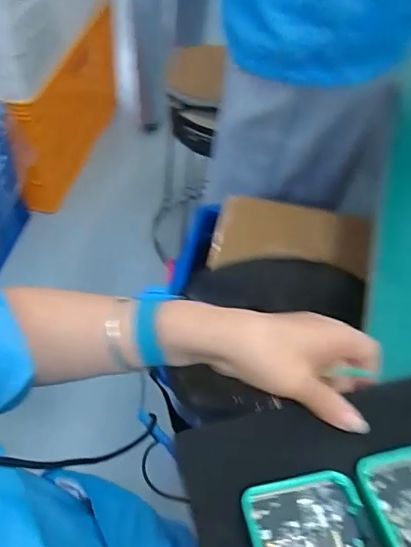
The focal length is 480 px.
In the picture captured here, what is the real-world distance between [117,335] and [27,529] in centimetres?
16.5

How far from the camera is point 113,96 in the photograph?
1.714m

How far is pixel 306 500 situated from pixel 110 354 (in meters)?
0.178

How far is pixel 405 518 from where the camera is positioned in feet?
1.129

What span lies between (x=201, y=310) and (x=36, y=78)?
37.84 inches

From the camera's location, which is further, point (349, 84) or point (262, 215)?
point (262, 215)

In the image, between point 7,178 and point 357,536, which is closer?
point 357,536

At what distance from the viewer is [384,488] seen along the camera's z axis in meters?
0.355

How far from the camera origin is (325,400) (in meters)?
0.369

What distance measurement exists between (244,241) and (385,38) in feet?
0.969

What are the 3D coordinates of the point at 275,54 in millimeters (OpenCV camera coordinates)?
(78, -260, 608)

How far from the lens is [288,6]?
566 millimetres

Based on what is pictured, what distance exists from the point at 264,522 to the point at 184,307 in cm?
16.0

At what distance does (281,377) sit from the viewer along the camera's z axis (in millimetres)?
365

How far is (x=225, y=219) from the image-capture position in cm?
74.1

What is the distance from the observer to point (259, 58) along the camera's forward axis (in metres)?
0.630

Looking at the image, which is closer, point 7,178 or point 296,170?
point 296,170

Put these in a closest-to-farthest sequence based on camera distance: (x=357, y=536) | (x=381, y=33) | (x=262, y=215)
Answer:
1. (x=357, y=536)
2. (x=381, y=33)
3. (x=262, y=215)

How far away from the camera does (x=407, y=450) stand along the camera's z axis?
0.367 metres

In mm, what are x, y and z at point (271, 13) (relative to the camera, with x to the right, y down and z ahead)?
(70, -295, 581)

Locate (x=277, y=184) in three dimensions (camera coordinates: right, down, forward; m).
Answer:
(0.113, -0.146, 0.839)

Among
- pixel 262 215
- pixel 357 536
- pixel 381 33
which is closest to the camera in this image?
pixel 357 536

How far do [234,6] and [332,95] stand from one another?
167mm
